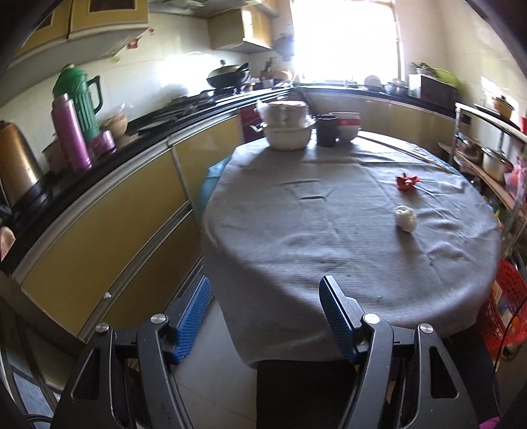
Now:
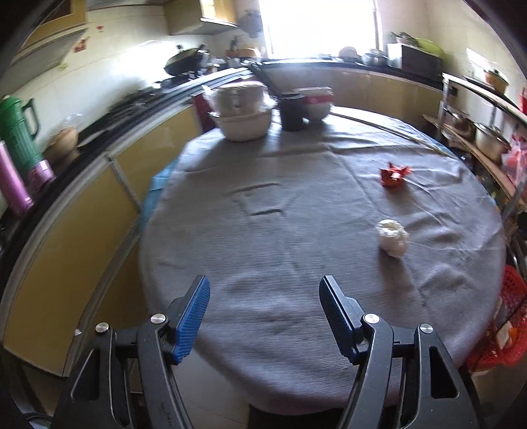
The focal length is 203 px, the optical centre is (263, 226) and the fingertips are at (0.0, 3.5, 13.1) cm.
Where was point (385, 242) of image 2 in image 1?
[400, 219]
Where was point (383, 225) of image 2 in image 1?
[398, 208]
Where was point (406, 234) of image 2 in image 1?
[415, 215]
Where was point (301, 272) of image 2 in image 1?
[341, 235]
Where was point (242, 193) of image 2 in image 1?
[291, 185]
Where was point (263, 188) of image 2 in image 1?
[307, 183]
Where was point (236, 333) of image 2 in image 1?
[297, 269]
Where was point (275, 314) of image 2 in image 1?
[325, 258]
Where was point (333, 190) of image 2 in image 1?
[360, 189]
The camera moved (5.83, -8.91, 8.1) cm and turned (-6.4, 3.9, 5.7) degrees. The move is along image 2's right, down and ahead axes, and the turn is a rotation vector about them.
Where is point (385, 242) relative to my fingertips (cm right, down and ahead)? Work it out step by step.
Match in image 1: (400, 219)
Lens distortion: too large to triangulate
Depth ≈ 22.3 cm
Right of the camera ≈ 15.5 cm
Down from the camera ≈ 2.0 cm
From the fingertips = (right, down, depth) - fingertips = (15.5, 2.0, 22.3) - (0.0, 3.5, 13.1) = (15.5, -1.5, 9.2) cm
Would the fingertips close on that exact spot? no
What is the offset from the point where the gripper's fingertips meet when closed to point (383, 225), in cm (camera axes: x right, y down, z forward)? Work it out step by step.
Match in image 1: (398, 208)
Lens distortion: too large to triangulate
Depth ≈ 23.5 cm
Right of the camera ≈ 16.0 cm
Down from the camera ≈ -0.2 cm
From the fingertips = (right, down, depth) - fingertips = (16.0, -0.2, 23.5) - (0.0, 3.5, 13.1) = (16.0, -3.7, 10.4) cm
Would the fingertips close on that exact spot? no
